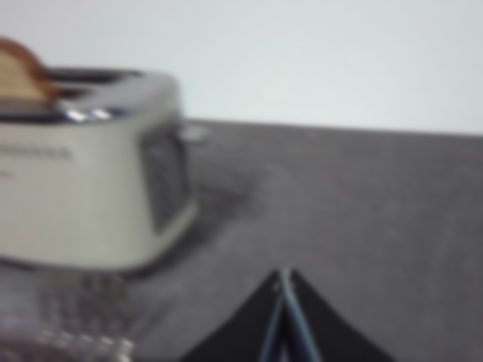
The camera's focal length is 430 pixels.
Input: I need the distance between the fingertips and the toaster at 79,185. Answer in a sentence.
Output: That's about 304 mm.
